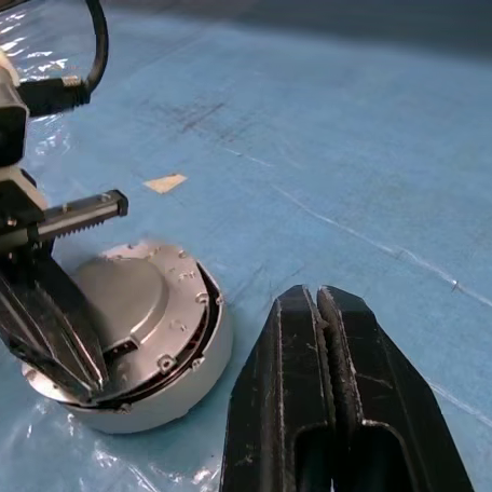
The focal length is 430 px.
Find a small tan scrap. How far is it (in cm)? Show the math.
Location: (164, 182)
Endpoints: (150, 188), (187, 178)
Size in the image = sqrt((187 - 150)**2 + (188 - 178)**2) = 38 px
Physical size ~ 3.1 cm
Distance = focal length * physical size / size in the image = 430 * 3.1 / 38 = 35.1 cm
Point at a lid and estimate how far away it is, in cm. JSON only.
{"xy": [134, 294], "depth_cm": 19.8}
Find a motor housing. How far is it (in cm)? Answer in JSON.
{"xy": [166, 401], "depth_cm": 18.3}
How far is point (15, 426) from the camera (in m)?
0.211
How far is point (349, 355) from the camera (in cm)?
6.9
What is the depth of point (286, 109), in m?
0.403
